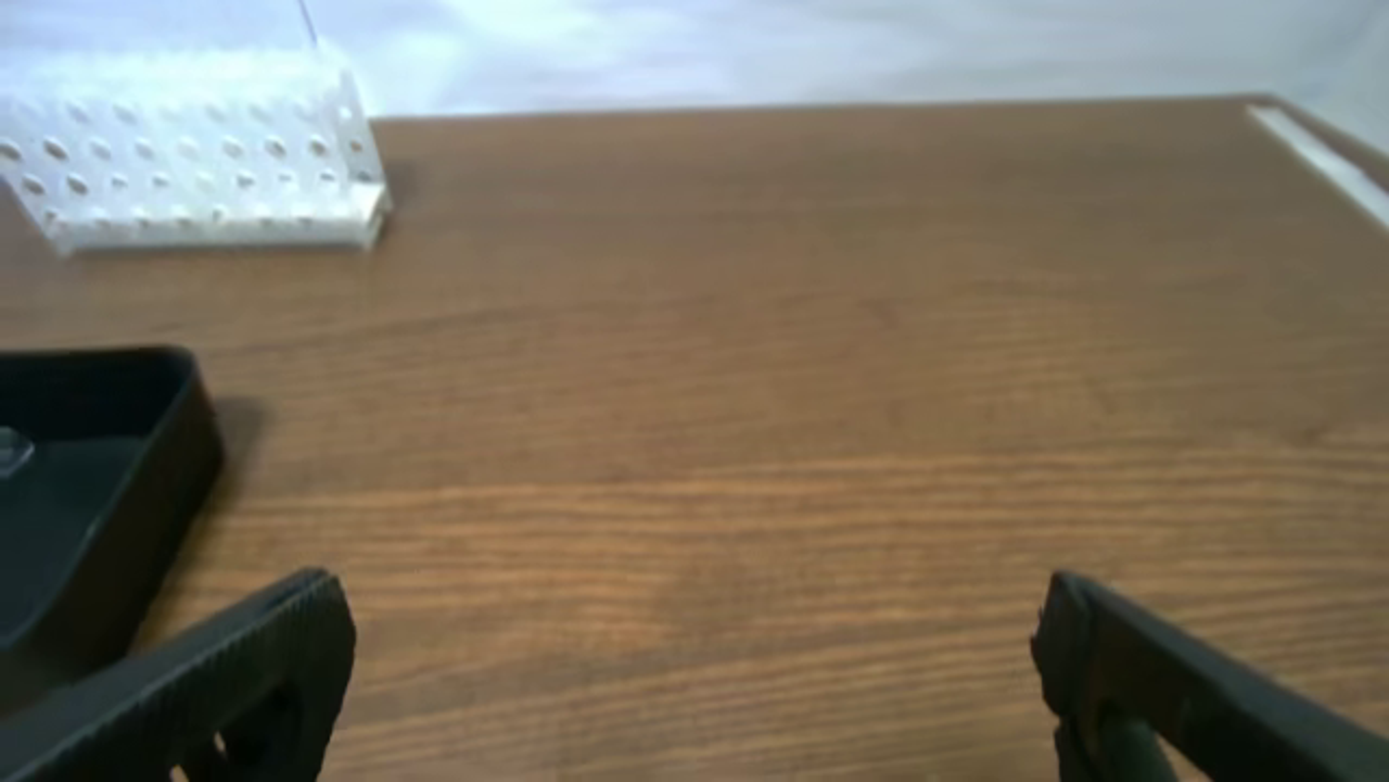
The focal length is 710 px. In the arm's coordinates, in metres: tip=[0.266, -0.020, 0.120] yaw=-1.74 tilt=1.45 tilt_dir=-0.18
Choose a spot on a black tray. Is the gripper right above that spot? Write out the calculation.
Black tray: at (109, 409)
Spot straight below the gripper: below the image
Gap right in the image ≈ -0.246 m
Gap up in the image ≈ 0.143 m
Image right, in the arm's axes = (cos(yaw), sin(yaw)) = (cos(-1.74), sin(-1.74)) = (-0.168, -0.986)
Image up, in the arm's axes = (-sin(yaw), cos(yaw)) = (0.986, -0.168)
Move = gap right * image right + gap up * image up = -0.246 * (-0.168, -0.986) + 0.143 * (0.986, -0.168) = (0.182, 0.219) m
Goal = tip + move = (0.266, -0.020) + (0.182, 0.219) = (0.448, 0.199) m
Length of the move = sqrt(0.182^2 + 0.219^2) = 0.285 m
Lined up (within 0.02 m)? 0.285 >= 0.02, so no
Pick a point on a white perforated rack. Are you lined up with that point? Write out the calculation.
White perforated rack: at (205, 148)
Spot straight below the gripper: below the image
Gap right in the image ≈ -0.276 m
Gap up in the image ≈ 0.295 m
Image right, in the arm's axes = (cos(yaw), sin(yaw)) = (cos(-1.74), sin(-1.74)) = (-0.168, -0.986)
Image up, in the arm's axes = (-sin(yaw), cos(yaw)) = (0.986, -0.168)
Move = gap right * image right + gap up * image up = -0.276 * (-0.168, -0.986) + 0.295 * (0.986, -0.168) = (0.337, 0.223) m
Goal = tip + move = (0.266, -0.020) + (0.337, 0.223) = (0.603, 0.203) m
Length of the move = sqrt(0.337^2 + 0.223^2) = 0.404 m
Lined up (within 0.02 m)? 0.404 >= 0.02, so no
